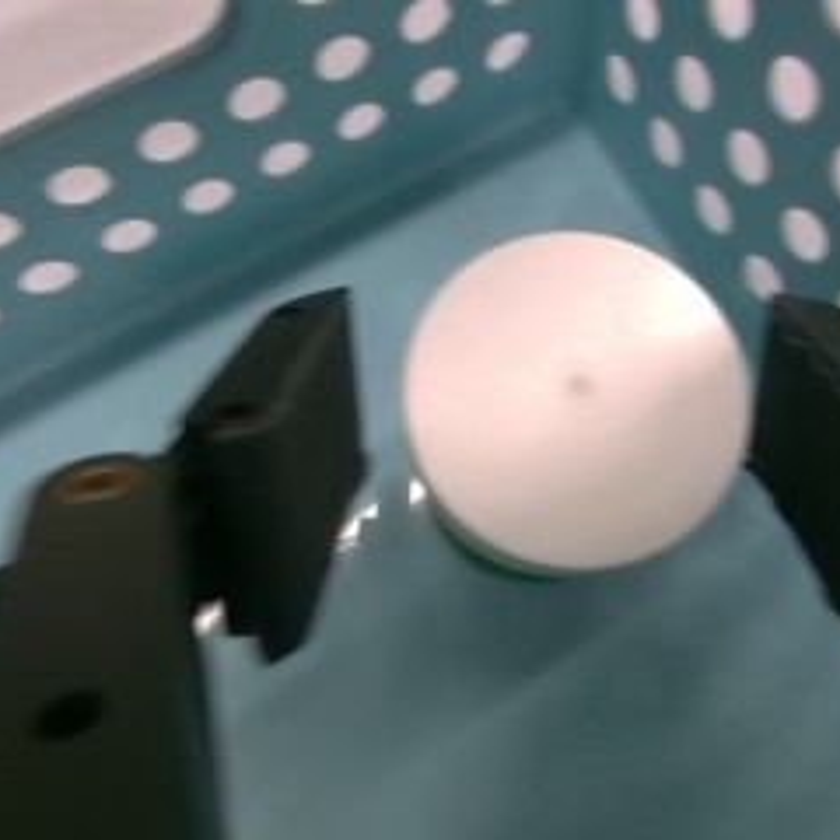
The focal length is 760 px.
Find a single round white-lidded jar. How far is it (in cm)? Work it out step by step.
Position in the image: (572, 400)
Opposite edges: (404, 400), (750, 400)
Apparent span = 750 - 404 = 346 px
True span ≈ 4.0 cm
Depth = focal length * true span / apparent span = 760 * 4.0 / 346 = 8.8 cm
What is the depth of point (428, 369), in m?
0.088
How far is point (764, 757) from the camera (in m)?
0.131
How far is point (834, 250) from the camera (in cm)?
10.9
